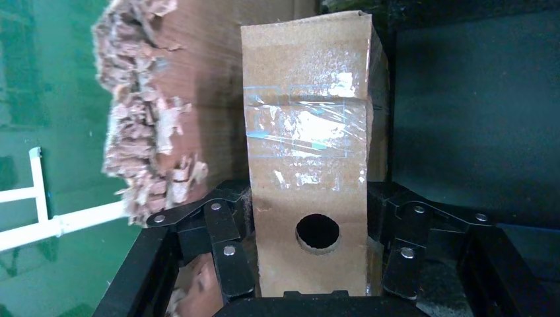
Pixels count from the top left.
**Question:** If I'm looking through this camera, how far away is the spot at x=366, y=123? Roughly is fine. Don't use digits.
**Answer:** five inches

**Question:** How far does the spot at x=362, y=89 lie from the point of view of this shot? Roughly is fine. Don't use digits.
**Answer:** five inches

